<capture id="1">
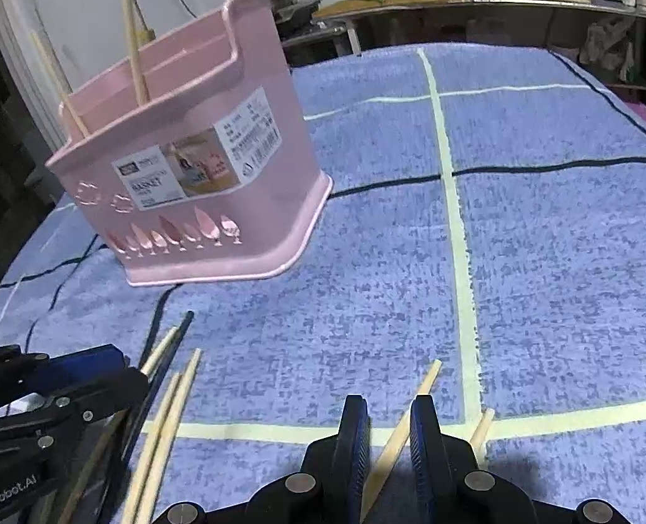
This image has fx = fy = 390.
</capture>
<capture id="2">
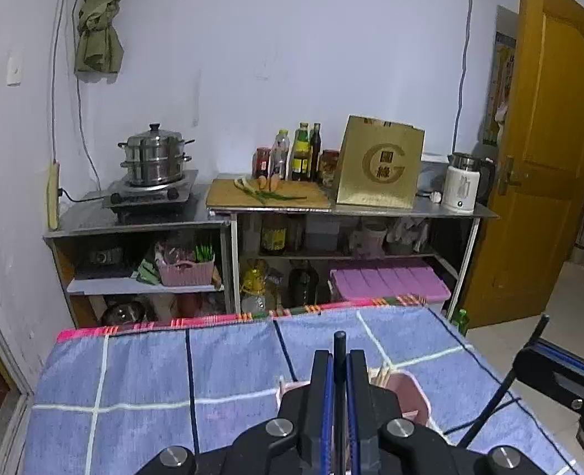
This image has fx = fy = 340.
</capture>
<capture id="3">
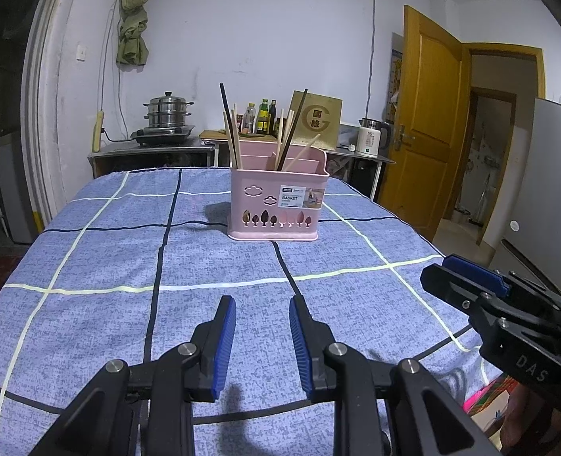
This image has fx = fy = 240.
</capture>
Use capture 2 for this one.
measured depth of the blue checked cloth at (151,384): 0.463 metres
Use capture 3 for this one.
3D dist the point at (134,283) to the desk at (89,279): 0.068 metres
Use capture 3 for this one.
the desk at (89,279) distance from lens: 0.229 metres
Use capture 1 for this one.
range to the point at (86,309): 0.253 metres
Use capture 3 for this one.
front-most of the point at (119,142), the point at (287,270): The point at (287,270)
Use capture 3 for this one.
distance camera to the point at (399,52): 1.475 metres
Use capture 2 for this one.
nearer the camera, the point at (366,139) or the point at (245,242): The point at (366,139)
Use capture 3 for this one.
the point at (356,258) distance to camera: 0.362 metres
